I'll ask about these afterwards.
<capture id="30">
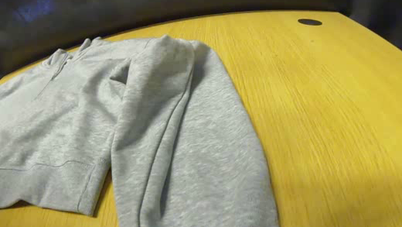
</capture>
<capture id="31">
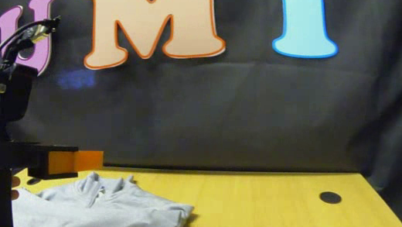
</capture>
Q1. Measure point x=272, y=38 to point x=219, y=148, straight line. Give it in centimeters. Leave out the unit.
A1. 36.7

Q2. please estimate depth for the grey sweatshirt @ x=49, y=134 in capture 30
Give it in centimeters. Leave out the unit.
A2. 28.5

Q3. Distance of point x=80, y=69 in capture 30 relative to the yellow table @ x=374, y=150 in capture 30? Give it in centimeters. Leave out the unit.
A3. 48.9

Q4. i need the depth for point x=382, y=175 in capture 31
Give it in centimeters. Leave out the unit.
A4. 59.7

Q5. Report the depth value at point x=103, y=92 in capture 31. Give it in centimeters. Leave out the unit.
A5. 67.3

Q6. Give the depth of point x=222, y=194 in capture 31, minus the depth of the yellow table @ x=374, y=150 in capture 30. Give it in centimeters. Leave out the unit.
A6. 36.0

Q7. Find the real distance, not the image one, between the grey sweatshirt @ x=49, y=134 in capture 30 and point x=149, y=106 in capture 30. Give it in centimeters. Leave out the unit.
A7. 15.0

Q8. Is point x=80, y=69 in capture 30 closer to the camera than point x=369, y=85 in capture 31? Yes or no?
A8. Yes

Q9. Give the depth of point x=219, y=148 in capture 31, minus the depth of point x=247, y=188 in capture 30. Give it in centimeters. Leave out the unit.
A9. 49.8

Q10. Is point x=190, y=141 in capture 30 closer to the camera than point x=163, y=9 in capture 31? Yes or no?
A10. Yes

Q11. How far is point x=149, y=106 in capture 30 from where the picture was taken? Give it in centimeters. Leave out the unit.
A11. 26.3

